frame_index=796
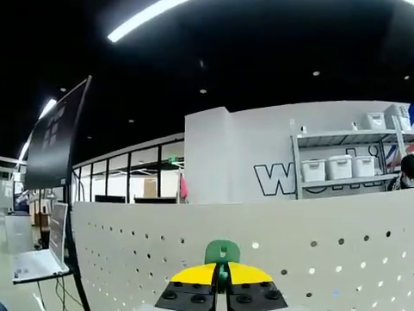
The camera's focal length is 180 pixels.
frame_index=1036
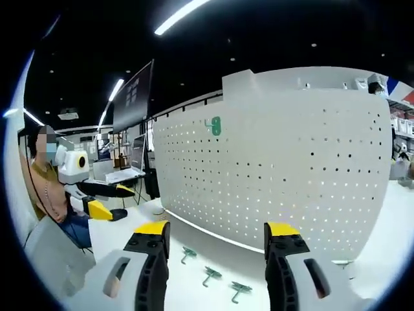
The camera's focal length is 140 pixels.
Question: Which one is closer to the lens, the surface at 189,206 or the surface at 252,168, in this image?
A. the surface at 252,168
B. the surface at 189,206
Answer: A

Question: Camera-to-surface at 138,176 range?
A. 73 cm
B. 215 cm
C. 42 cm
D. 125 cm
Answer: A

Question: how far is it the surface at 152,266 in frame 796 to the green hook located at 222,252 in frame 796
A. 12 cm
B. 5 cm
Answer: A

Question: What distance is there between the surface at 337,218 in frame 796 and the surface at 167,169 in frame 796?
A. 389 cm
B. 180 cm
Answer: A

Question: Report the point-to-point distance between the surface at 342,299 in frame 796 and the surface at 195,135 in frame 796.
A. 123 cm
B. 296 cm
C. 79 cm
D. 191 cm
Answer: B

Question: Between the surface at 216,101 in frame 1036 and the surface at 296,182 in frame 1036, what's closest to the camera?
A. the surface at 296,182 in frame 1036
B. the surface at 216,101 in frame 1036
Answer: A

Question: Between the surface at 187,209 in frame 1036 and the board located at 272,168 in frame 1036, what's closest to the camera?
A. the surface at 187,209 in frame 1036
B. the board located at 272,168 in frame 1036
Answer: B

